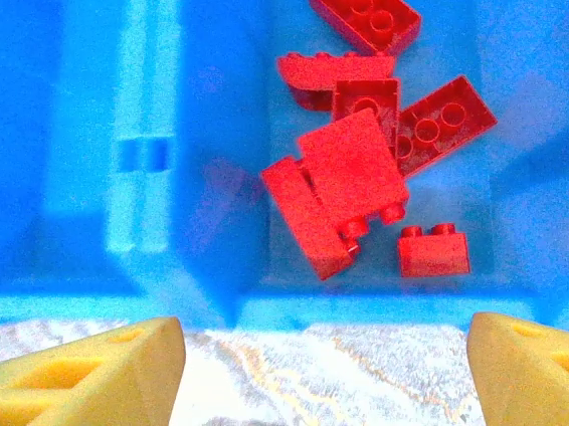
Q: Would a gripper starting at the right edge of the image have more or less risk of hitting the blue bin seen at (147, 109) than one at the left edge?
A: Less.
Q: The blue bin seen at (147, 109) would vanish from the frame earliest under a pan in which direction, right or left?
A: Right.
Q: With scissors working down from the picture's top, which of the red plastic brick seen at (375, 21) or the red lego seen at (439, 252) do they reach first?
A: The red plastic brick.
